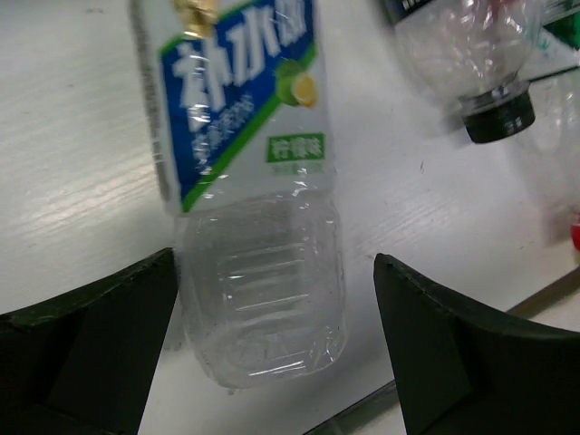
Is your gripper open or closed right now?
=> My gripper is open.
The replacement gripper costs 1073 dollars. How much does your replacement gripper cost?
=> The replacement gripper costs 1073 dollars.
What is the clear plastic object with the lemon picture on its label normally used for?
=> It is normally used for holding a drink.
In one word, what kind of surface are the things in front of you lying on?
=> Table
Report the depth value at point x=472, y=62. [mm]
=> 164
